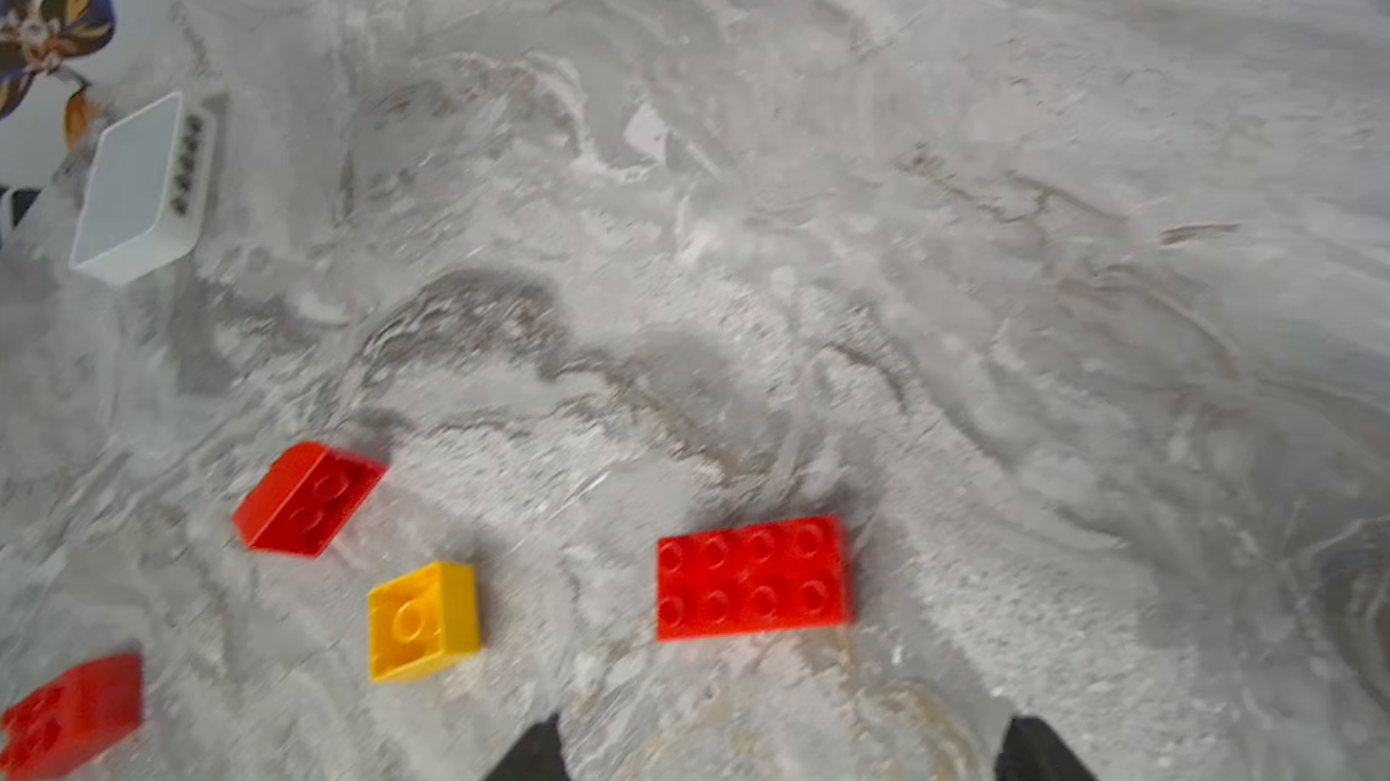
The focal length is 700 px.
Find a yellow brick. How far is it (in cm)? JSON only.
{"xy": [423, 609], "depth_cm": 26.1}
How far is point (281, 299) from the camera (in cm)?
36.6
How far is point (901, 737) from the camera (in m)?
0.215
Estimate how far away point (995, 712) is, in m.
0.210
